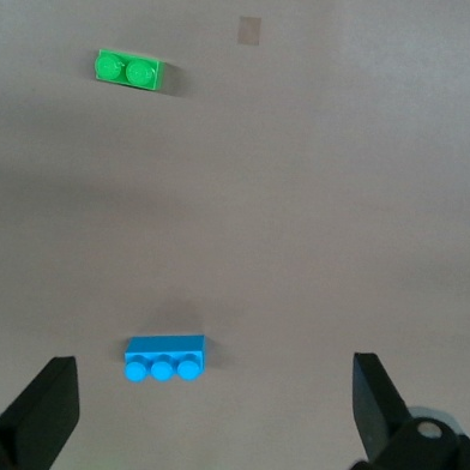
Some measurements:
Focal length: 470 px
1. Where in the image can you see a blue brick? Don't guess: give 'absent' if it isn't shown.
x=164, y=357
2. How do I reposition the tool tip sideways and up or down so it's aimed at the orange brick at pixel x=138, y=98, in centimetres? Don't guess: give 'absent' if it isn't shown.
absent
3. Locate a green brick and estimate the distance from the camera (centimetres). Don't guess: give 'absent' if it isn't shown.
x=128, y=70, 48.0 centimeters
